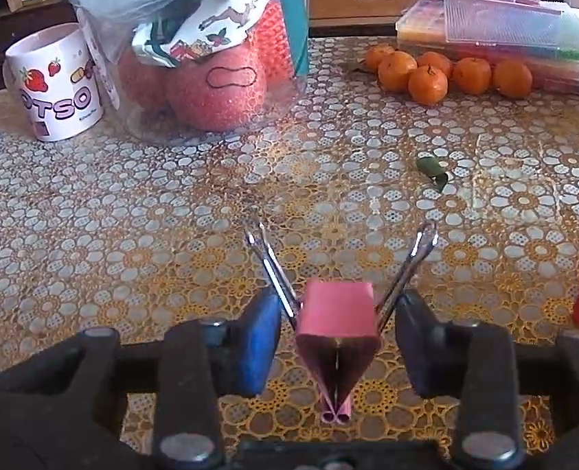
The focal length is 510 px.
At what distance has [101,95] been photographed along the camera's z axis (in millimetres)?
503

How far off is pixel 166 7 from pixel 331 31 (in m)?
1.336

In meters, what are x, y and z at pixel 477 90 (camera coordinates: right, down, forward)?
(0.164, -0.126, 0.415)

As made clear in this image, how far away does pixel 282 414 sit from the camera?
223 mm

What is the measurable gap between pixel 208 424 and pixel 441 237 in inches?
9.92

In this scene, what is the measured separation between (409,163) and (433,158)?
1.8cm

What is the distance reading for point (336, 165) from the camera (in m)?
0.365

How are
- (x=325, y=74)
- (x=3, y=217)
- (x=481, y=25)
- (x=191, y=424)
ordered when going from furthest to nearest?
1. (x=325, y=74)
2. (x=481, y=25)
3. (x=3, y=217)
4. (x=191, y=424)

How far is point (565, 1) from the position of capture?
143.0 cm

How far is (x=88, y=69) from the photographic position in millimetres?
451

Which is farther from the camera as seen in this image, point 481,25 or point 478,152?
point 481,25

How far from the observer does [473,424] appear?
0.062m

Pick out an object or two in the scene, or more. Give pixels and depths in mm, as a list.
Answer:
- green leaf (434, 171): 337 mm
- coloured case (501, 33): 397 mm
- pink binder clip (338, 329): 126 mm

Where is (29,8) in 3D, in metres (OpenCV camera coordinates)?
(-1.042, -0.845, 1.677)

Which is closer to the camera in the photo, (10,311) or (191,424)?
(191,424)

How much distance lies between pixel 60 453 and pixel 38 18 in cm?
208.7

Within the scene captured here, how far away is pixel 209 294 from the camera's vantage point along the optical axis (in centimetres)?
28.6

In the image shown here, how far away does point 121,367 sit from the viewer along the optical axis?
0.283 ft
